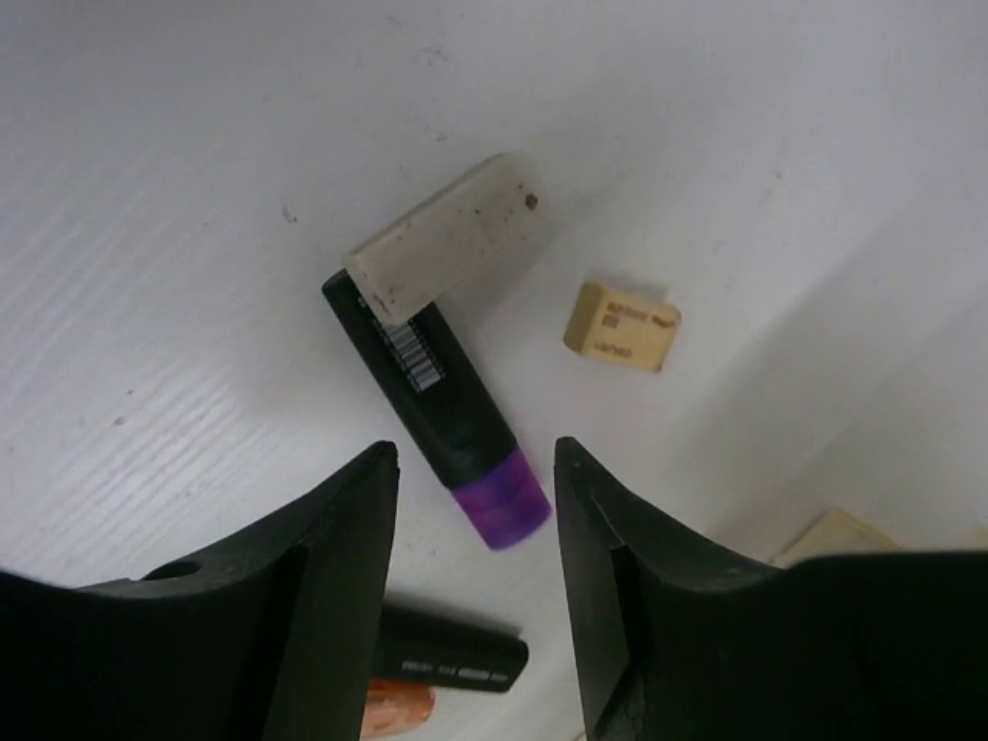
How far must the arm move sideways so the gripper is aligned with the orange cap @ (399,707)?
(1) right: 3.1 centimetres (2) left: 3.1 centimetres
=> 2
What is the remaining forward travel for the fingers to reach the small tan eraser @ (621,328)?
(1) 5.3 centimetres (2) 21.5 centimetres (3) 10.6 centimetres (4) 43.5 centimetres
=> 1
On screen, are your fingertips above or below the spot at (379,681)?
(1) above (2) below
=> 1
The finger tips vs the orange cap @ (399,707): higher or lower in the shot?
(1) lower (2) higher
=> 2
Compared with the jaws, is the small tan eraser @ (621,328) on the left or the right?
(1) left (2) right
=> 2
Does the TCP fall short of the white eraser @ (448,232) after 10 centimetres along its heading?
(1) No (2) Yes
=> 1
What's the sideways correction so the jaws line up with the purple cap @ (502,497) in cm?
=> right: 0.7 centimetres
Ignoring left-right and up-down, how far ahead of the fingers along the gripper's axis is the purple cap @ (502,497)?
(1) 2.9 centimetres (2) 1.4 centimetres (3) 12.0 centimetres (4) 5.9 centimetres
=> 2
